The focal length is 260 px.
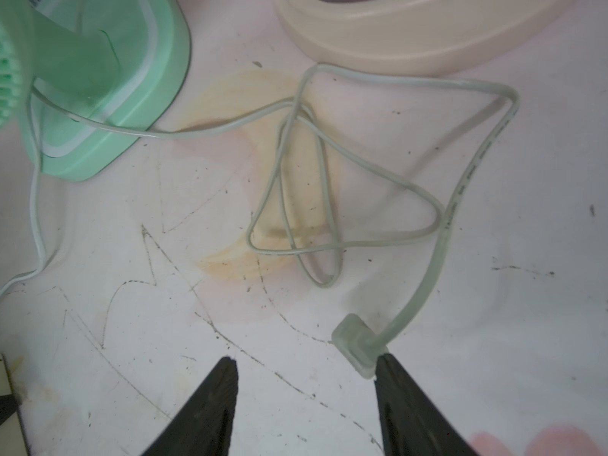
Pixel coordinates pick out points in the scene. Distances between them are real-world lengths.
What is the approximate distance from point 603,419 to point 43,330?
38.9cm

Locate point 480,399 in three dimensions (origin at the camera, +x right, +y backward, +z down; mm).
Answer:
(89, -129, 80)

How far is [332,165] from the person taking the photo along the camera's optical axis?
0.540ft

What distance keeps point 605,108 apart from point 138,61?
294 mm

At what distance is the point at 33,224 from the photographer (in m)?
0.242

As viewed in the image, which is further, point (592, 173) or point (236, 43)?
point (236, 43)

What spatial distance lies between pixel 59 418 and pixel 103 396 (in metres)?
0.055

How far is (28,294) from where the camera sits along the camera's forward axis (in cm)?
24.4

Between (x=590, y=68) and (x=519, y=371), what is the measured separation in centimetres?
14.6

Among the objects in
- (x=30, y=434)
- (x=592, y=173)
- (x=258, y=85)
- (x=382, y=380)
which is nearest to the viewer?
(x=382, y=380)

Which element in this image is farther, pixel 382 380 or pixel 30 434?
pixel 30 434

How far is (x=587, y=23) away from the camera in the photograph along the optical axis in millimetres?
131

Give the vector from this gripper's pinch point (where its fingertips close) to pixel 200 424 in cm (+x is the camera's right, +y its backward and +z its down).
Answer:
(-2.7, 3.0, -0.2)

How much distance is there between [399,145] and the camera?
15.3 centimetres

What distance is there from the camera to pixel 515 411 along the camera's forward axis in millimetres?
125

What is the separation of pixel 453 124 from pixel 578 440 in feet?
0.501

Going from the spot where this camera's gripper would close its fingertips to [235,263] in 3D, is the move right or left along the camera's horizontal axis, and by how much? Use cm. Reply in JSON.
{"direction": "left", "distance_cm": 4.8}

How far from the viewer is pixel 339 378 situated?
0.151m

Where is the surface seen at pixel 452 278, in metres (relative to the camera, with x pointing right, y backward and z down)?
(0.080, -0.138, 0.025)

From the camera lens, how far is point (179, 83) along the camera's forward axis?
212 mm

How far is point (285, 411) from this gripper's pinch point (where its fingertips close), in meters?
0.086

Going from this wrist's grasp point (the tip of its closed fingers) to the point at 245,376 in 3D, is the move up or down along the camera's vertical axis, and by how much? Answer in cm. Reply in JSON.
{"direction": "down", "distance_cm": 4.2}

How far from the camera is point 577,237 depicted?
12.5 centimetres

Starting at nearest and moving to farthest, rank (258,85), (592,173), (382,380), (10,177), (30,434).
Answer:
(382,380) < (592,173) < (258,85) < (30,434) < (10,177)

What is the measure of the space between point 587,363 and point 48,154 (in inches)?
15.36

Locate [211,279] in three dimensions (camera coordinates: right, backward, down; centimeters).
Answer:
(-6.6, -18.4, 3.4)

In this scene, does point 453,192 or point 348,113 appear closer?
point 453,192
